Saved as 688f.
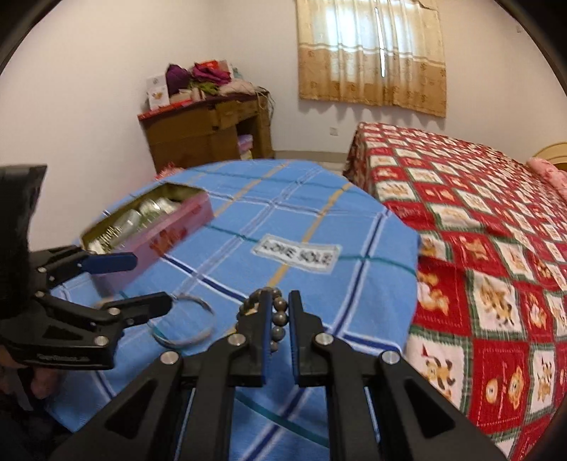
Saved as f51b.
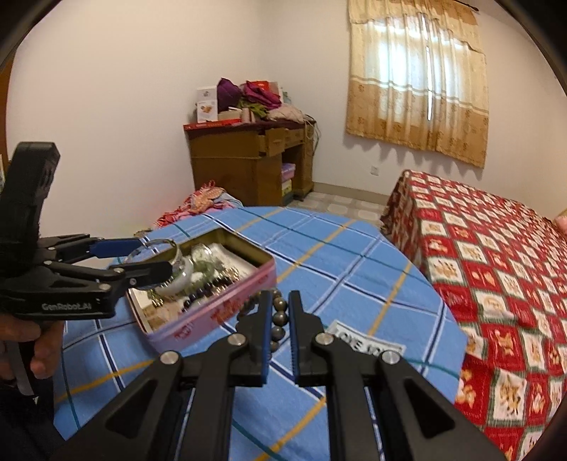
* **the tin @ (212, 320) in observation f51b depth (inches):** 9.5
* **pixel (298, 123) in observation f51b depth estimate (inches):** 62.4
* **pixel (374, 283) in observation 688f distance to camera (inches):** 6.7
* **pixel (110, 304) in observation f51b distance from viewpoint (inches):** 3.6
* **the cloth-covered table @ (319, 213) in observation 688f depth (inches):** 11.3
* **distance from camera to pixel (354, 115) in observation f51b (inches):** 68.2
